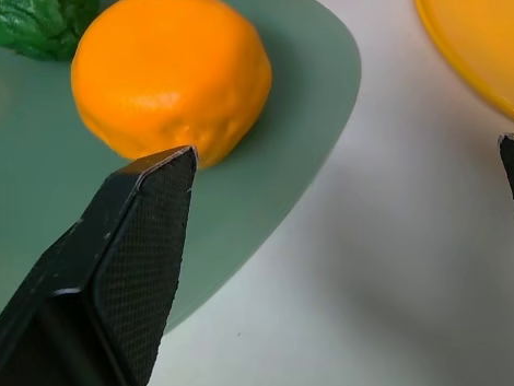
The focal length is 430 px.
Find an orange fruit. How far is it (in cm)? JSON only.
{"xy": [172, 66], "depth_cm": 14.8}
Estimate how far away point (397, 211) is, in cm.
17.5
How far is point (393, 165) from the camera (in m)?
0.186
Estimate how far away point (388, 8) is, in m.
0.230
